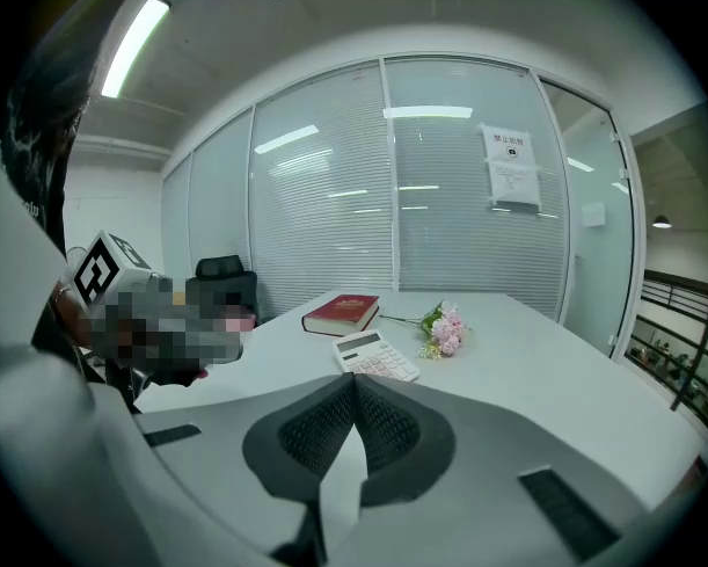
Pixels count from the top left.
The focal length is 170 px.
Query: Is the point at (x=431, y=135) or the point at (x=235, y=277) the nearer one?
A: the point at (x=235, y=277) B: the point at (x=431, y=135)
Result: B
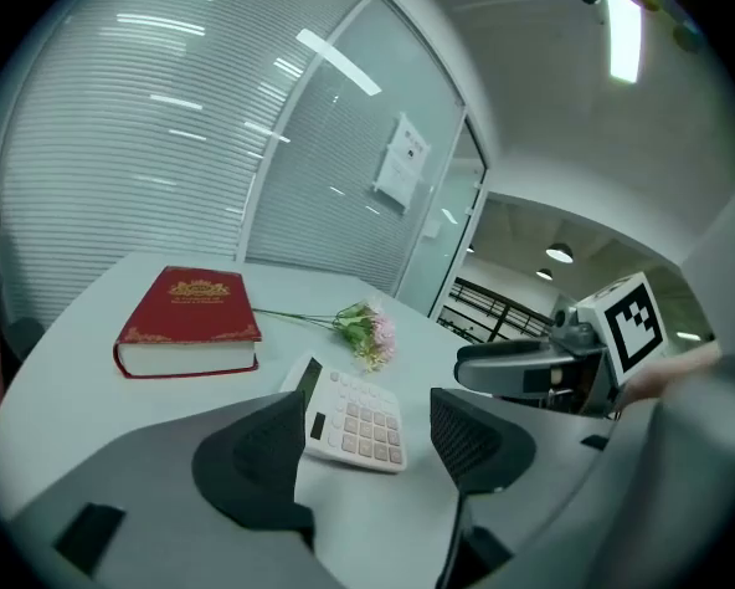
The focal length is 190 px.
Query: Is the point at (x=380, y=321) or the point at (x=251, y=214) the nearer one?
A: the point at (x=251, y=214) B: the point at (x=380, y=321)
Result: B
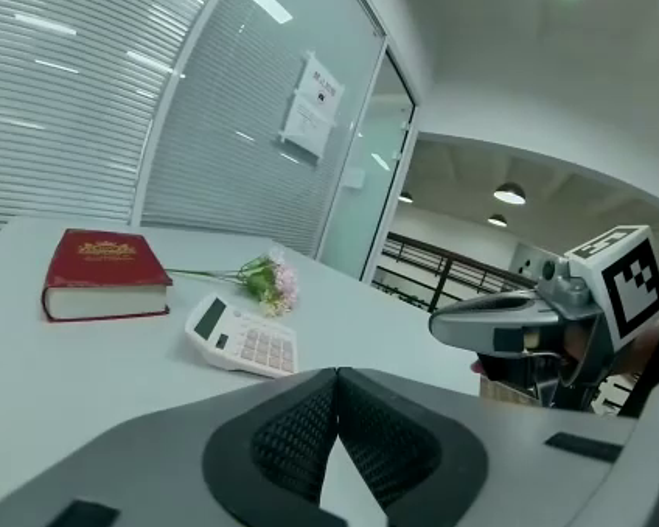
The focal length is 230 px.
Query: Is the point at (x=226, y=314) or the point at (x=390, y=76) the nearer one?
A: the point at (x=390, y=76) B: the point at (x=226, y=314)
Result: B
